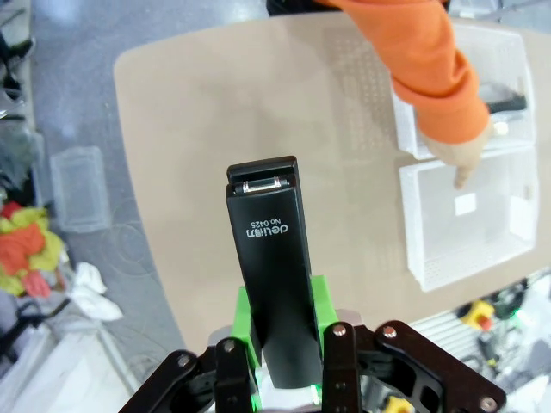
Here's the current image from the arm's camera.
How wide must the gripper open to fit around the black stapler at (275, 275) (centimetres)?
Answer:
Roughly 2.6 cm.
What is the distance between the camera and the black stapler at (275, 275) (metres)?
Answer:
About 0.118 m.
